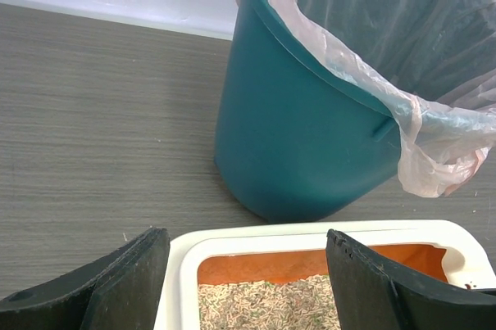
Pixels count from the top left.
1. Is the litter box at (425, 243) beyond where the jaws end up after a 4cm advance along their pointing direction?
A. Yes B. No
A. Yes
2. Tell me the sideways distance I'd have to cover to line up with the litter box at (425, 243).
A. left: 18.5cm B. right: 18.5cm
B. right: 18.5cm
